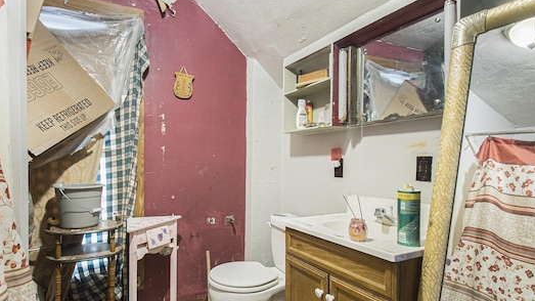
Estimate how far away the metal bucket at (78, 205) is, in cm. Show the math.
Opposite edges: (53, 187), (103, 187)
Actual size: about 27.9 cm
Size in the image = 103 - 53 = 50 px
Focal length: about 290 px
Depth = focal length * actual size / size in the image = 290 * 27.9 / 50 = 161.8 cm
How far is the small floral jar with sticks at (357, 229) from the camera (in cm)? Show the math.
Opposite edges: (357, 217), (357, 241)
Actual size: about 11.0 cm
Size in the image = 241 - 217 = 24 px
Depth = focal length * actual size / size in the image = 290 * 11.0 / 24 = 132.9 cm
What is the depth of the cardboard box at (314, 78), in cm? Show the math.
Opposite edges: (297, 82), (328, 71)
Actual size: about 21.8 cm
Size in the image = sqrt((328 - 297)^2 + (82 - 71)^2) = 33 px
Depth = focal length * actual size / size in the image = 290 * 21.8 / 33 = 191.6 cm
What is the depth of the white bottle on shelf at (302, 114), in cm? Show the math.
Opposite edges: (301, 98), (301, 129)
Actual size: about 21.3 cm
Size in the image = 129 - 98 = 31 px
Depth = focal length * actual size / size in the image = 290 * 21.3 / 31 = 199.3 cm
